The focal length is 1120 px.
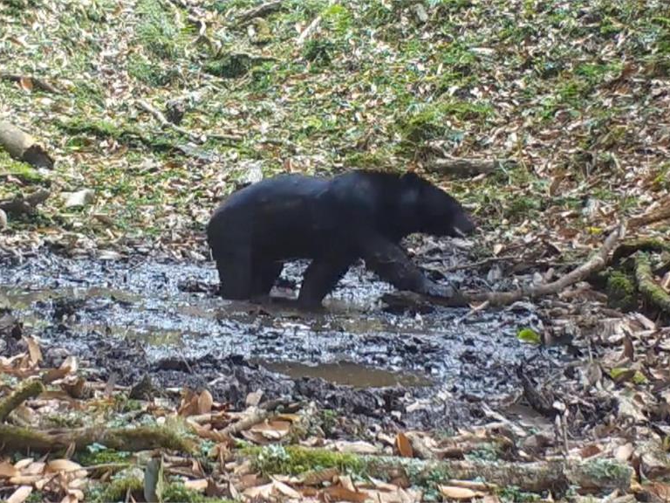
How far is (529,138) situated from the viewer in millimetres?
12739

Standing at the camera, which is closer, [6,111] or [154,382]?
[154,382]

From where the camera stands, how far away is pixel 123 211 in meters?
11.7

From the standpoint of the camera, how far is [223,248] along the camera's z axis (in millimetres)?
8940

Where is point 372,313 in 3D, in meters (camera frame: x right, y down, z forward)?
(0.28, 0.48, 8.51)

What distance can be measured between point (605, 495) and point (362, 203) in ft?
16.5

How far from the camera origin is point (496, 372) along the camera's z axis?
20.7 feet

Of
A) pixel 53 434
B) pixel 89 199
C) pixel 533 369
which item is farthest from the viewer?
pixel 89 199

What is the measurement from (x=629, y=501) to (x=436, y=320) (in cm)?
421

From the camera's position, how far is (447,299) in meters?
8.51

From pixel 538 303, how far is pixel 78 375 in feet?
13.4

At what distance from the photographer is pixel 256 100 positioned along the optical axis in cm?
1612

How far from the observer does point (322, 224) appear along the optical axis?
8.83 m

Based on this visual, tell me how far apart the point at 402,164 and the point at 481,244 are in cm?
284

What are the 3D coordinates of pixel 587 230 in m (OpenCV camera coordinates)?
(2.22, -0.18, 9.84)

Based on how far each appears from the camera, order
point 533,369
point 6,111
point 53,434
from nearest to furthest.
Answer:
point 53,434 < point 533,369 < point 6,111

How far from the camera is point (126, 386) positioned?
17.5 feet

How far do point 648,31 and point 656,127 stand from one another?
2.66 meters

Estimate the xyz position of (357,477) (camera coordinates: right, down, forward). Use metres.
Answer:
(0.08, 0.80, 3.95)

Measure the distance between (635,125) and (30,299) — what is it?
22.3ft

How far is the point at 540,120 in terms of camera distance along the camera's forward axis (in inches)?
515

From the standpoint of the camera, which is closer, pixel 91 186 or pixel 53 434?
pixel 53 434
